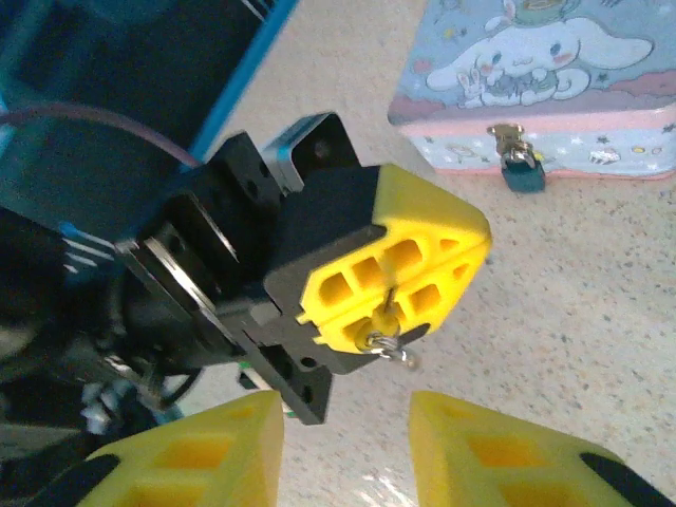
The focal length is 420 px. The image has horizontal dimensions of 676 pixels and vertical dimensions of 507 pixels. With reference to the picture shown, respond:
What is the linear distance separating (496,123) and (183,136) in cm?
53.8

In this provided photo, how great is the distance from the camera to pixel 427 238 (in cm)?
12.2

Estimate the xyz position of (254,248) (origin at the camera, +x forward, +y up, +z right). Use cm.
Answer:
(14.9, 0.3, -3.1)

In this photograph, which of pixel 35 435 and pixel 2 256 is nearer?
pixel 2 256

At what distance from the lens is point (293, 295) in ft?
0.404

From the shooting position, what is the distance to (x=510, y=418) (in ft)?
0.244

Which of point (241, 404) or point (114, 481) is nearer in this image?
point (114, 481)

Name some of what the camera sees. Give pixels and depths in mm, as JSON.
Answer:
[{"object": "key", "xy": [382, 327], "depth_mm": 133}, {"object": "pale tin box", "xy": [539, 79], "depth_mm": 238}, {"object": "tiny dark padlock", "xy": [521, 169], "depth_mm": 278}]

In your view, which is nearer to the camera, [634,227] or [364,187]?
[364,187]

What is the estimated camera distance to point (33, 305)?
0.470 ft

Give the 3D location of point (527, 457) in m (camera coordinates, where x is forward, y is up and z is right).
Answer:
(0.069, -0.034, 0.032)

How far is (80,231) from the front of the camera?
1.988ft

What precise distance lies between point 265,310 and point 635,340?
0.219m

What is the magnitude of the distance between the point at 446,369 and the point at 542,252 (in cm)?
10.3

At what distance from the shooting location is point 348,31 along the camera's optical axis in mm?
503

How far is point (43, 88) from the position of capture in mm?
518

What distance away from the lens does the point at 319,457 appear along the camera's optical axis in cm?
32.3

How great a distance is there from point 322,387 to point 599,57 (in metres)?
0.225
